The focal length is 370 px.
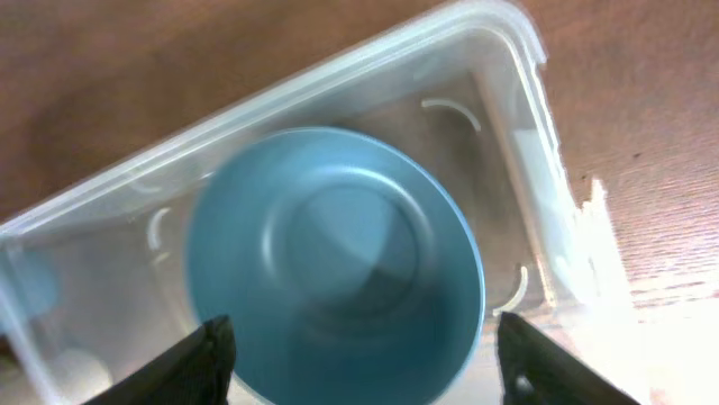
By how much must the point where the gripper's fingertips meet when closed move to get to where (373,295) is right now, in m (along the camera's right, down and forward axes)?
(0.012, 0.028, 0.150)

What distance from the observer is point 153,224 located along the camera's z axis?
11.96 inches

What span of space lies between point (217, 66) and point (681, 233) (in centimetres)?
31.2

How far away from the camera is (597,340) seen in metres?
0.230

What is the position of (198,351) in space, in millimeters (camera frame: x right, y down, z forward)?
(-33, 31, 75)

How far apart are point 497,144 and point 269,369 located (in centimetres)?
19.7

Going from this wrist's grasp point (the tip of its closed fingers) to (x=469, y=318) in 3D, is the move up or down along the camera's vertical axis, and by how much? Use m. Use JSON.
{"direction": "down", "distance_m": 0.026}

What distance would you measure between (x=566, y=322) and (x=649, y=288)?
0.166 feet

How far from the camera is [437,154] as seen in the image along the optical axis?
0.233 meters

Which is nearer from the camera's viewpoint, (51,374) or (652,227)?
(652,227)

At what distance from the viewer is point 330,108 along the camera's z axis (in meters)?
0.244

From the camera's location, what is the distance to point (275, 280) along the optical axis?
9.86 inches

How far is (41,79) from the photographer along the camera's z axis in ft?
1.017

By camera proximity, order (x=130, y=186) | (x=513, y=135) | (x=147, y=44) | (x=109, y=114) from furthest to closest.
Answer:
(x=109, y=114) > (x=147, y=44) > (x=513, y=135) > (x=130, y=186)

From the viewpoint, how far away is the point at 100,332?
259mm

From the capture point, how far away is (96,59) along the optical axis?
0.953 ft

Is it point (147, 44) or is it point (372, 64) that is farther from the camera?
point (147, 44)

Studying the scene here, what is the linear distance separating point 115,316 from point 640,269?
0.358 m

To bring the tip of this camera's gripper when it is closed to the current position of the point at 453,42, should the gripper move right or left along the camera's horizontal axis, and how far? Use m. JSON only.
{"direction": "right", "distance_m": 0.036}

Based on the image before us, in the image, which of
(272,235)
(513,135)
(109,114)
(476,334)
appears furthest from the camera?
(109,114)

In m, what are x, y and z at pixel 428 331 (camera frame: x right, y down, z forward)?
(0.044, 0.079, 0.220)

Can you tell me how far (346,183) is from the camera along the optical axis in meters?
0.235

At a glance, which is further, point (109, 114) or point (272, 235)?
point (109, 114)

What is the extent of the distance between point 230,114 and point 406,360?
170mm

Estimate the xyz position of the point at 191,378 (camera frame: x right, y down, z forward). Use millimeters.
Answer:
(-33, 36, 73)

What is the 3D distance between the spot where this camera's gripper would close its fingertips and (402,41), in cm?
10.2

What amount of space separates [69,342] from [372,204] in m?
0.223
